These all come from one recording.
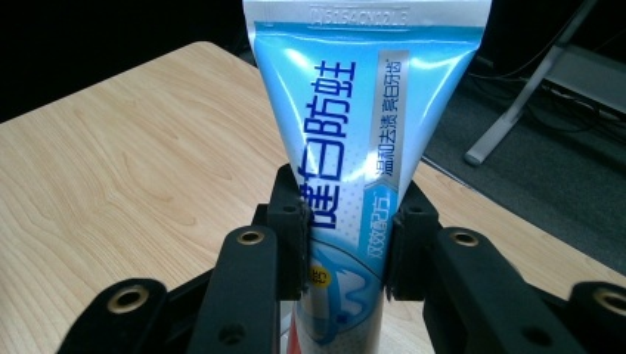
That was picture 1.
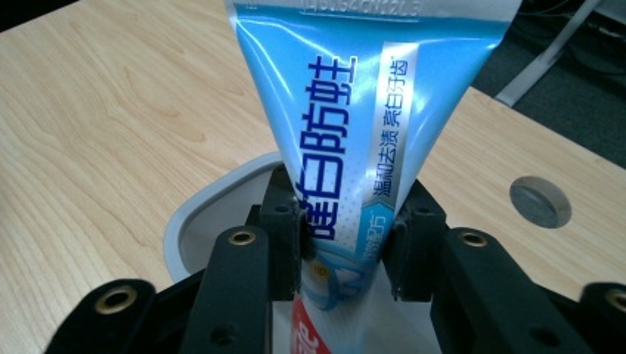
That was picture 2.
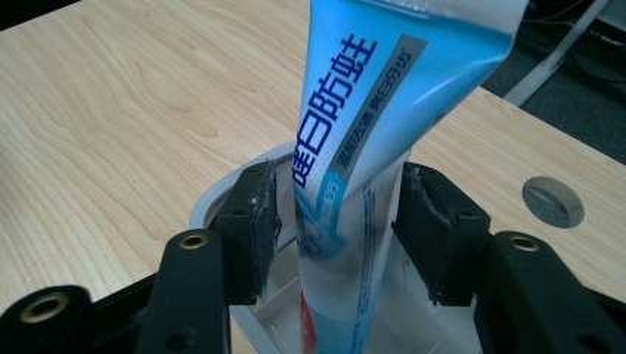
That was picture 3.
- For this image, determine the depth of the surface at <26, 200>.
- 254 millimeters.
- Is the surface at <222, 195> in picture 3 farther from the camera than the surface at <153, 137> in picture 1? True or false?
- False.
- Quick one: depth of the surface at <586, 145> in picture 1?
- 1413 millimeters.
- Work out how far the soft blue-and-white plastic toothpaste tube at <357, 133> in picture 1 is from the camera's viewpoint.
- 84 millimeters.
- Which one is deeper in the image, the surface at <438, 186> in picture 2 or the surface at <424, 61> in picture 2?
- The surface at <438, 186> in picture 2.
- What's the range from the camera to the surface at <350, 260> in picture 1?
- 85 millimeters.
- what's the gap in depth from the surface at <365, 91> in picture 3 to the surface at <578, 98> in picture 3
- 1201 millimeters.
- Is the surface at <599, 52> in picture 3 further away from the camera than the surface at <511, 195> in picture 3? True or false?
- True.
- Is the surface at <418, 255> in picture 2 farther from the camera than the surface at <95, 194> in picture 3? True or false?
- False.
